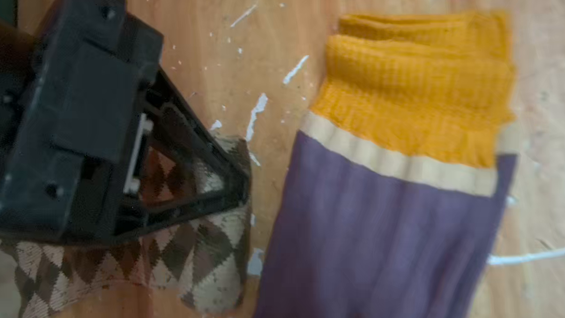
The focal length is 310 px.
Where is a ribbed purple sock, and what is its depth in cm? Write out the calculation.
Location: (366, 234)
Edge pixels: (279, 211), (482, 271)
Size in pixels = √((482 - 279)² + (271 - 211)²) = 212 px
Physical size ≈ 9.0 cm
Distance from the camera = focal length · physical size / size in pixels = 310 · 9.0 / 212 = 13.2 cm
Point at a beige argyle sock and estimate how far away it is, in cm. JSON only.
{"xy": [182, 264], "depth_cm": 17.3}
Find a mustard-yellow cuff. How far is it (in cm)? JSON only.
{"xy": [414, 88], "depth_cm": 13.5}
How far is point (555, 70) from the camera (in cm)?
12.8
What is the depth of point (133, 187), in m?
0.112
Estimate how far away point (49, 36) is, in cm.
8.5
